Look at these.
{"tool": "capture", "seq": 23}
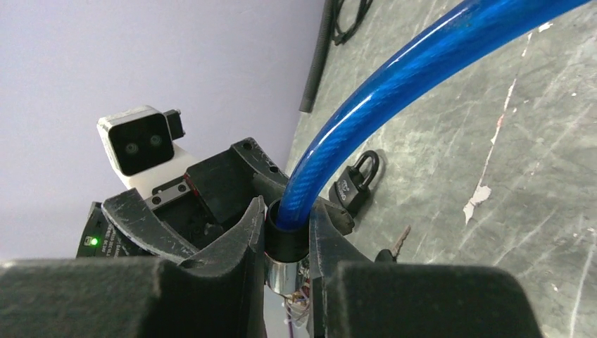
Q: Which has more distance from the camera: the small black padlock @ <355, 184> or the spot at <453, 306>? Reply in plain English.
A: The small black padlock @ <355, 184> is further away.
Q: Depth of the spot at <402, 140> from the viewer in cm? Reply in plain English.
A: Close to 33.6 cm.
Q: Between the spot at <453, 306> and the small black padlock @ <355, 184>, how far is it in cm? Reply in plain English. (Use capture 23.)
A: I get 34.0 cm.
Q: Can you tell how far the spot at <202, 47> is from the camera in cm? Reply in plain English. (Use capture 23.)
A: I'd say 63.5 cm.
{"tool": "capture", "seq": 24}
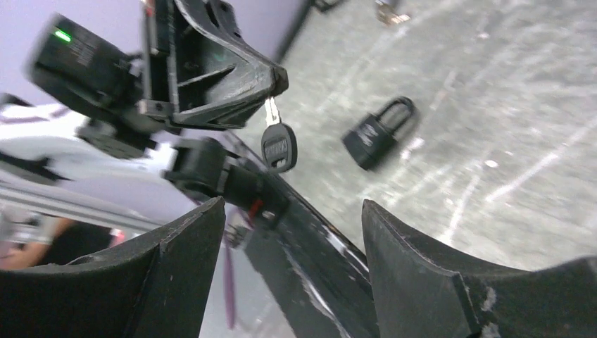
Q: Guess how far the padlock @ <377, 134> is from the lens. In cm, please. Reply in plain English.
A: Depth: 33.6 cm.
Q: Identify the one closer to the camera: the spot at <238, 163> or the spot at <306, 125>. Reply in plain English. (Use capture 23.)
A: The spot at <238, 163>, it seems.
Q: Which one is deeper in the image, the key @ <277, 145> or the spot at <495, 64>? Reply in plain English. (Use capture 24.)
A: The spot at <495, 64>, by depth.
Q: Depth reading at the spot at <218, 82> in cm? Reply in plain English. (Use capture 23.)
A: About 65.7 cm.
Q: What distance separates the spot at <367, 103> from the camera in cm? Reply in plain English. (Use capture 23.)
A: The spot at <367, 103> sits about 8.0 cm away.
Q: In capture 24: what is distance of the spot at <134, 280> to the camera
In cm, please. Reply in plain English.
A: 7.1 cm, roughly.
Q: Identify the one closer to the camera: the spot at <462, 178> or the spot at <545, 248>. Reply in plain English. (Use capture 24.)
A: The spot at <545, 248> is closer.
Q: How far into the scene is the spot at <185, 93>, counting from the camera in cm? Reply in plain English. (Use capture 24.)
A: Close to 21.0 cm.
